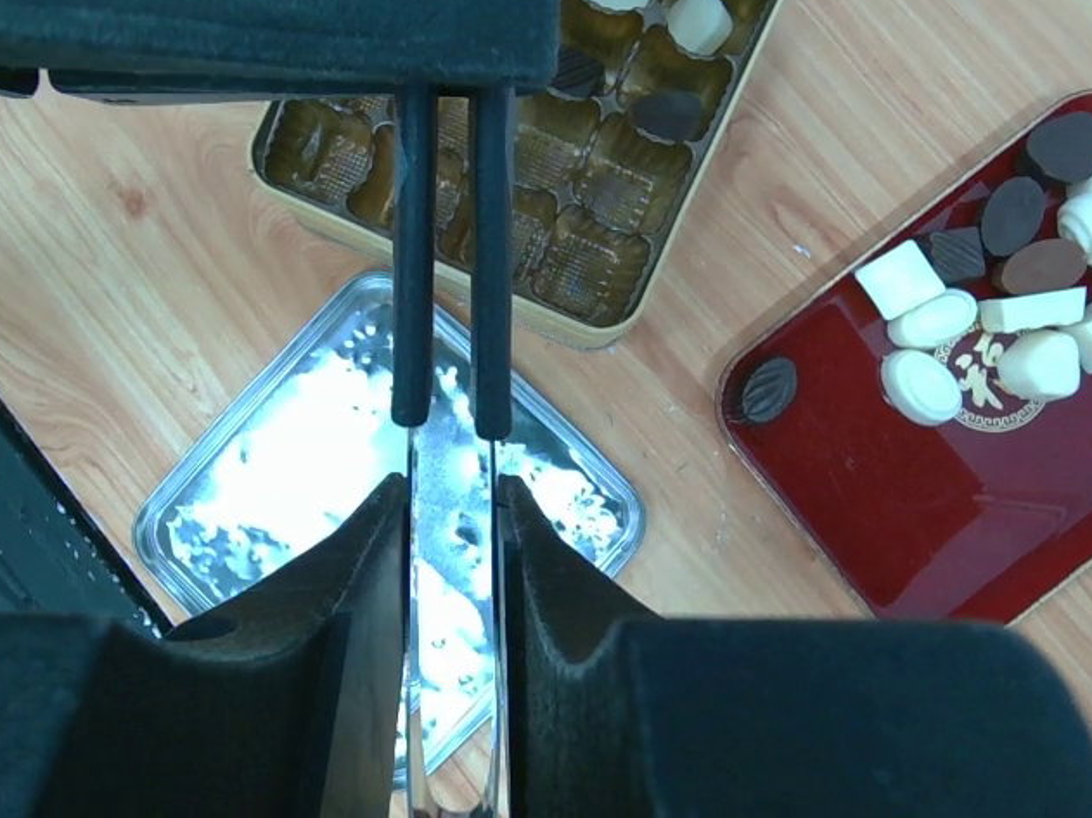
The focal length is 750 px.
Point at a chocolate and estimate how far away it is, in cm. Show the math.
Position in the image: (1044, 268)
Edge pixels: (993, 274), (1085, 259)
Span in the image = √((1085 - 993)² + (274 - 259)²) = 93 px
True span ≈ 4.0 cm
Distance = focal length · true span / span in the image = 750 · 4.0 / 93 = 32.3 cm
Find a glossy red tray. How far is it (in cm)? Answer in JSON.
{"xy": [957, 514], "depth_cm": 34.5}
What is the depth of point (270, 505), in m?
0.361
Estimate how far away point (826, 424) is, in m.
0.349
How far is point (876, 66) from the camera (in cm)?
35.7
